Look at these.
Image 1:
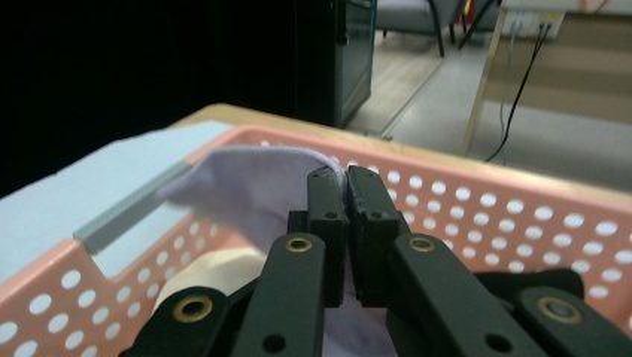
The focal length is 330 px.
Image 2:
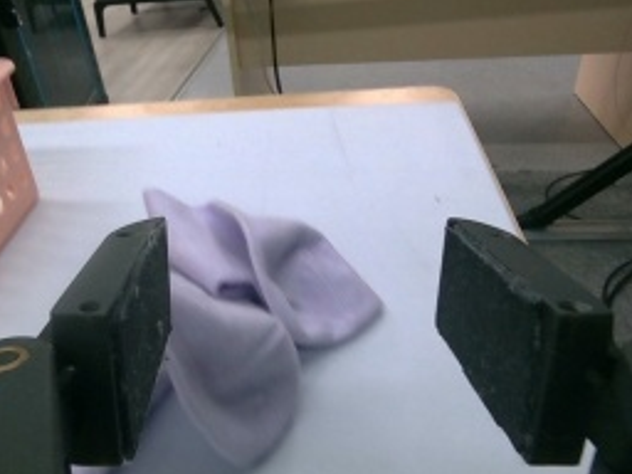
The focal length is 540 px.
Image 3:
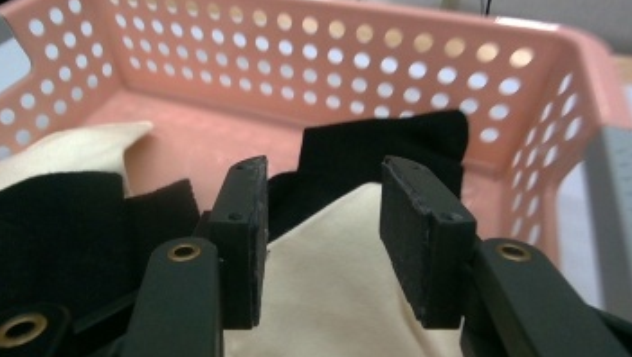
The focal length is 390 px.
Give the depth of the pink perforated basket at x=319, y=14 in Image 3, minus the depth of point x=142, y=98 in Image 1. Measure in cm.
-92.9 centimetres

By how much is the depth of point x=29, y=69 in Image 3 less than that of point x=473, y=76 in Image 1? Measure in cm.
217.9 centimetres

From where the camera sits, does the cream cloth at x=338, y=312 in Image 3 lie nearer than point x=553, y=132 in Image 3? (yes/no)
Yes

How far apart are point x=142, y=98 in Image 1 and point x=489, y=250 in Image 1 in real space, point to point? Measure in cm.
~121.2 centimetres

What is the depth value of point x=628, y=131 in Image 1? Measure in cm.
~170.2 centimetres

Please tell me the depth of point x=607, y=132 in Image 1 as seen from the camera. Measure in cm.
~170.6 centimetres

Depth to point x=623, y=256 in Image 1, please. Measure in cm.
~17.9 centimetres

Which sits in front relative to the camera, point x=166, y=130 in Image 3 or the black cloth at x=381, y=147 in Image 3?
The black cloth at x=381, y=147 in Image 3

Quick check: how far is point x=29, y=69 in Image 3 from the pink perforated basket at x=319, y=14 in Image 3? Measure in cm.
~17.0 centimetres

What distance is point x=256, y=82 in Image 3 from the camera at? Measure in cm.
~24.3 centimetres

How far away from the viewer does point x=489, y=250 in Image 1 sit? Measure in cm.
~21.4 centimetres

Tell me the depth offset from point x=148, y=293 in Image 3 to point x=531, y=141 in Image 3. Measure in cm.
~13.0 centimetres

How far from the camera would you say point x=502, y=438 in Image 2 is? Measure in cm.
~17.9 centimetres

